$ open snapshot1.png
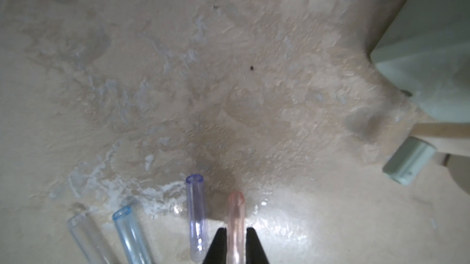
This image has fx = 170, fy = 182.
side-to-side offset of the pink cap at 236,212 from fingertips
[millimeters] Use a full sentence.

The arm's lateral step to align the jaws with the pink cap at 236,212 is 1 mm left.

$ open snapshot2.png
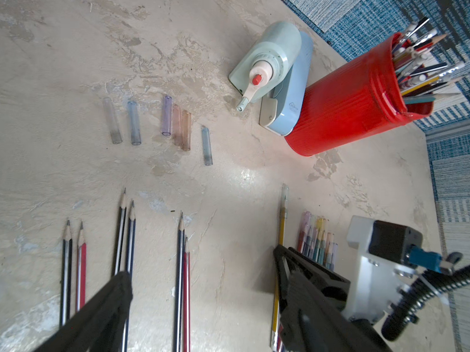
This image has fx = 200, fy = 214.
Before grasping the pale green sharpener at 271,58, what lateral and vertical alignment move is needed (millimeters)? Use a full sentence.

Relative to where the gripper currently aims, the pale green sharpener at 271,58 lies 72 mm right and 95 mm up.

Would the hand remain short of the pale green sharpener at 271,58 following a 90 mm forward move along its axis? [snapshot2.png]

Yes

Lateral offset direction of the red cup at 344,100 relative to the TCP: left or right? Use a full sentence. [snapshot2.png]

Measured against the claw, the red cup at 344,100 lies right.

